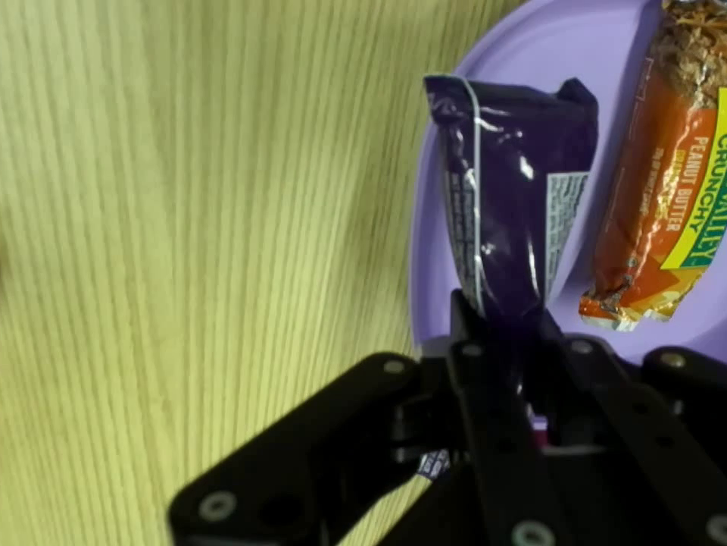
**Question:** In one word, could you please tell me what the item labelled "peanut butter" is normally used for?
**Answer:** Eating

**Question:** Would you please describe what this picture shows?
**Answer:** A black gripper holds a purple-wrapped packet over a light purple plate or tray, which also holds an orange-and-green peanut butter crunchy bar, on a pale wood-grain surface.

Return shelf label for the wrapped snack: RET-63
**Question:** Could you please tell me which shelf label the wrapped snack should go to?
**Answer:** The wrapped snack should go to the shelf labelled RET-63.

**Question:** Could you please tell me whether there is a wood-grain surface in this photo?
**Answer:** Yes, there is a pale wood-grain surface.

**Question:** Let me know the depth of the purple-wrapped bar @ (519, 181). Use cm. Answer in JSON.
**Answer:** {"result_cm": 11.6}

